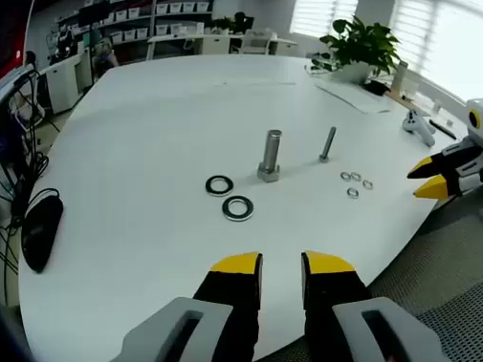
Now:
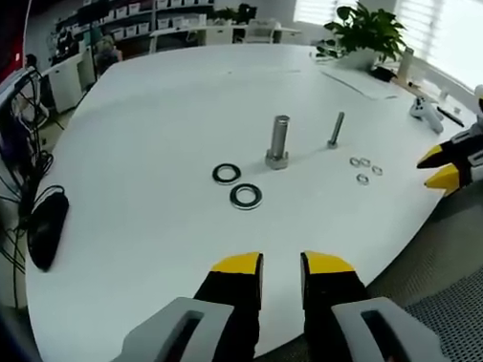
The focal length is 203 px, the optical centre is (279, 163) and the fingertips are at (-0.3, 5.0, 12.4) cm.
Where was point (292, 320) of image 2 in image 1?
[291, 322]
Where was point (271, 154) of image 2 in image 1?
[263, 167]
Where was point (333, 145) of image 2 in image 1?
[324, 159]
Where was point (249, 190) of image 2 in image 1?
[241, 202]
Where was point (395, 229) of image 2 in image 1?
[386, 239]
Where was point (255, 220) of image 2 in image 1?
[247, 230]
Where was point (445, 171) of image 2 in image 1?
[433, 181]
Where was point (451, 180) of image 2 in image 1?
[440, 189]
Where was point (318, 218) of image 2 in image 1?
[308, 229]
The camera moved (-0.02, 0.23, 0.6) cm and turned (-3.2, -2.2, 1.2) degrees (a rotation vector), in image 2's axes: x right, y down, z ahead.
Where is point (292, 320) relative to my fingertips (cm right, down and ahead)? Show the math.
In image 1: (291, 322)
Lens distortion: too large to triangulate
Depth by eye ≈ 13.1 cm
Right of the camera ≈ 1.1 cm
Down from the camera ≈ 13.0 cm
Offset = (right, down, depth) - fingertips = (1.1, 13.0, 13.1) - (-0.3, 5.0, 12.4) = (1.4, 8.0, 0.7) cm
Is that point where the fingertips would close? no
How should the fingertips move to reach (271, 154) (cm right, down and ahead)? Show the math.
In image 1: (263, 167)
Lens distortion: small
With the camera's turn undone = (263, 167) rotated by (3.2, 2.2, -1.2) degrees = (271, 156)
Parallax in y = 156 - 154 = 2 px, too small to triangulate
Depth by eye ≈ 26.2 cm
Right of the camera = (x - centre x) × depth / focal length = (271 - 279) × 26.2 / 203 = -1.0 cm
Down from the camera = (y - centre y) × depth / focal length = (154 - 163) × 26.2 / 203 = -1.2 cm
Offset = (right, down, depth) - fingertips = (-1.0, -1.2, 26.2) - (-0.3, 5.0, 12.4) = (-0.7, -6.2, 13.8) cm
Is that point where the fingertips would close? no
